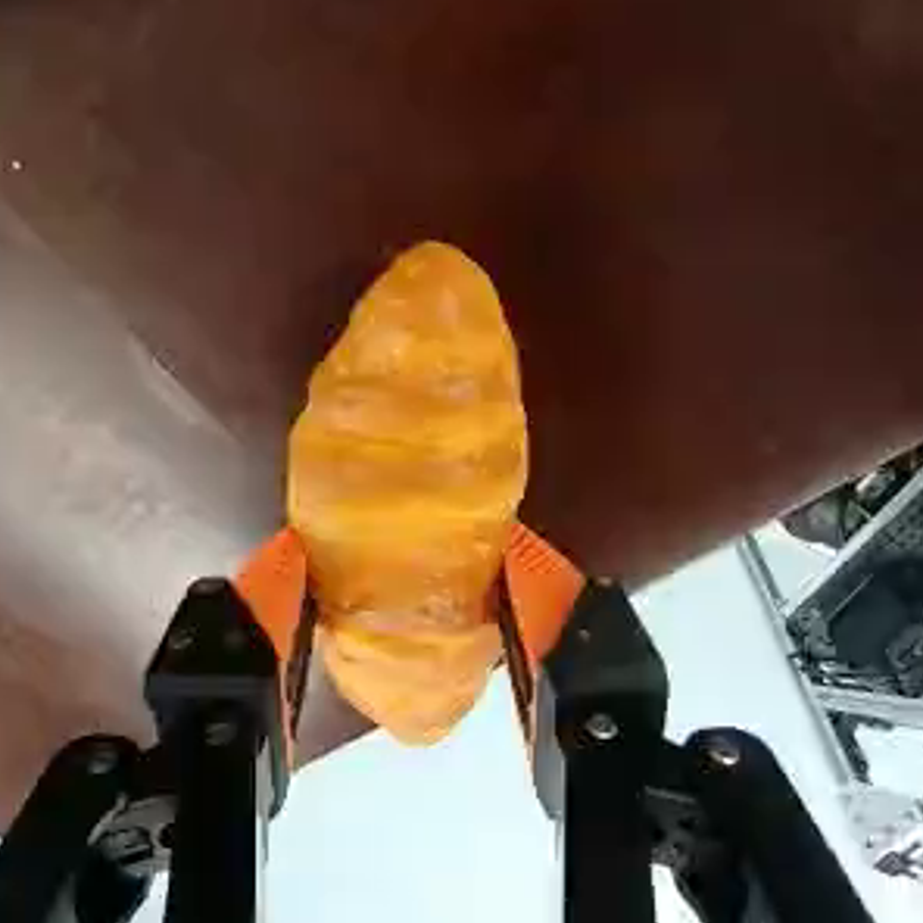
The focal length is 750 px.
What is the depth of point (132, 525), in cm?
24.2
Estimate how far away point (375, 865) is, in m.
1.46
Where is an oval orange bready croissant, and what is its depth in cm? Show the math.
Position in the image: (406, 484)
Opposite edges: (288, 492), (522, 492)
Size in the image = 522 - 288 = 234 px
True size ≈ 5.4 cm
Distance from the camera = focal length × true size / size in the image = 750 × 5.4 / 234 = 17.3 cm
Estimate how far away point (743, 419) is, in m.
0.20
